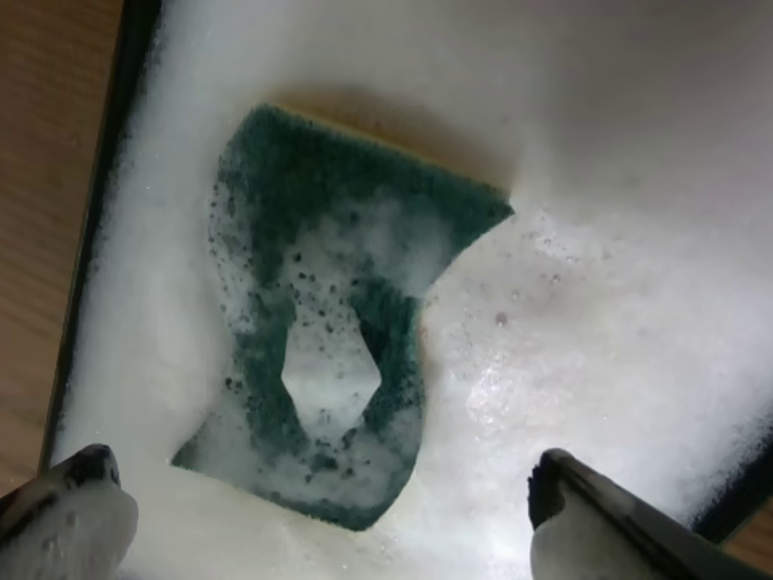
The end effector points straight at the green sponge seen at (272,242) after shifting 12mm to the left and 24mm up.
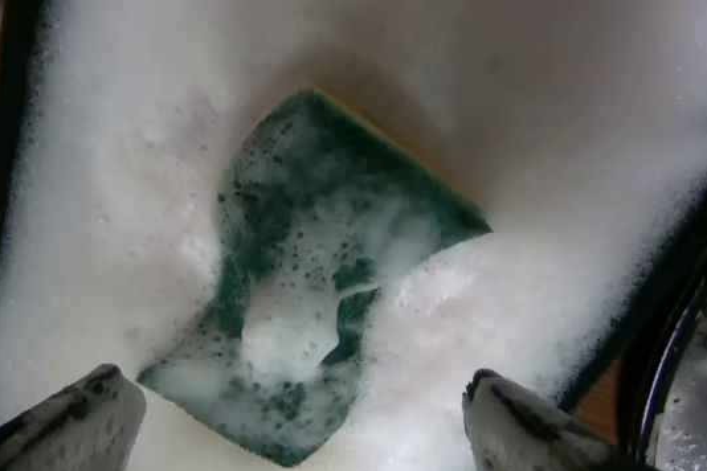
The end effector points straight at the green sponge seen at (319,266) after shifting 8mm to the right and 4mm up.
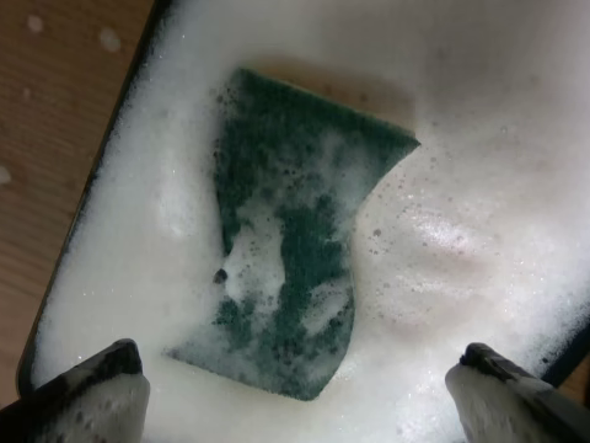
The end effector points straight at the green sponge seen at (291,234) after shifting 3mm to the left and 1mm up.
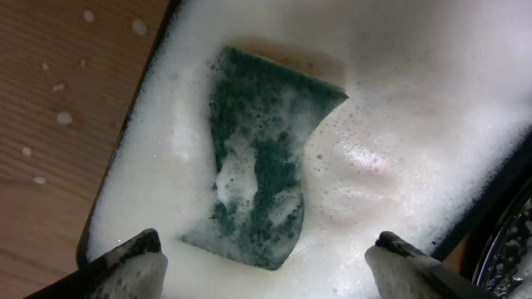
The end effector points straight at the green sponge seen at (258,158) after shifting 4mm to the left and 2mm up.
